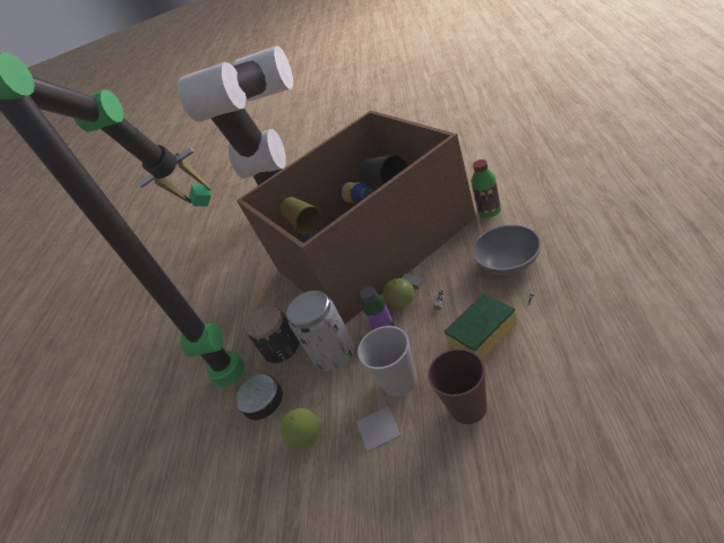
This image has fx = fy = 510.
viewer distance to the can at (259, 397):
951 mm
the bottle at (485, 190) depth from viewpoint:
1114 mm
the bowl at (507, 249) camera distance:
1064 mm
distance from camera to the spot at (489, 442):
782 mm
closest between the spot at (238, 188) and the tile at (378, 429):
the tile at (378, 429)
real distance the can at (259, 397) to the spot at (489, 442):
421 mm
